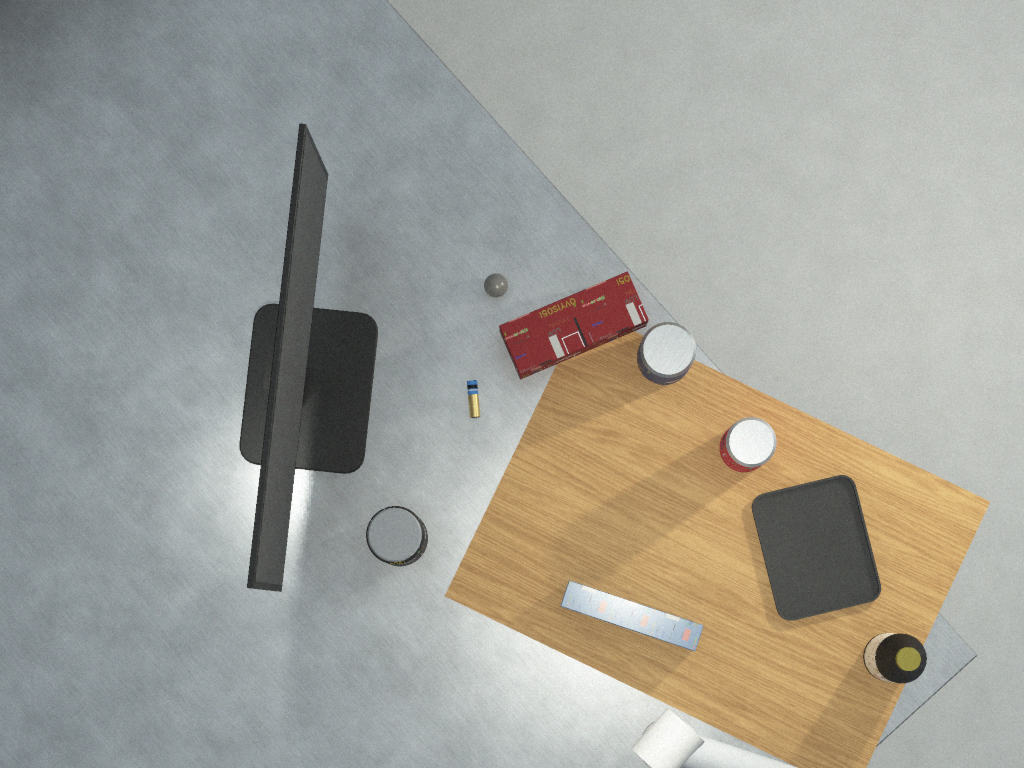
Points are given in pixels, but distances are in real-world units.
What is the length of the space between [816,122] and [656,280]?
0.377 m

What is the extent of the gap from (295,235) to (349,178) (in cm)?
45.9

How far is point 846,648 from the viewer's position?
11.179ft

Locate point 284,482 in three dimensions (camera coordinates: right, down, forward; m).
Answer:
(-0.287, 0.124, 3.197)

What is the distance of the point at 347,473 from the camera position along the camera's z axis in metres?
3.430

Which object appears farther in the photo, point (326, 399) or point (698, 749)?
point (326, 399)

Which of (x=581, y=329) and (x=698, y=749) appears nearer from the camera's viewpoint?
(x=698, y=749)

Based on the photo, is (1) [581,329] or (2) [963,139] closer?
(1) [581,329]

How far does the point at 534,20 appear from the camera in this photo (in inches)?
167.27

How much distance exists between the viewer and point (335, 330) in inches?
135.54

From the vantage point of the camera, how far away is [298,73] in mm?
3486

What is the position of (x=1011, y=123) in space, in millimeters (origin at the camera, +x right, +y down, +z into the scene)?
(832, -434, 4228)

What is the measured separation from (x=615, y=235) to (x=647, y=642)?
3.281ft

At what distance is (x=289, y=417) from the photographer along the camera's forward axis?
3.176m

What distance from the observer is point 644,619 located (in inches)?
132.66

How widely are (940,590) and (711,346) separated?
888mm

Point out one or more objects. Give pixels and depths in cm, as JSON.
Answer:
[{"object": "jar", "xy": [397, 536], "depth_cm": 327.5}, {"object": "box", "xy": [573, 325], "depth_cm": 337.5}]

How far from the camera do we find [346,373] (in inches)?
135.32
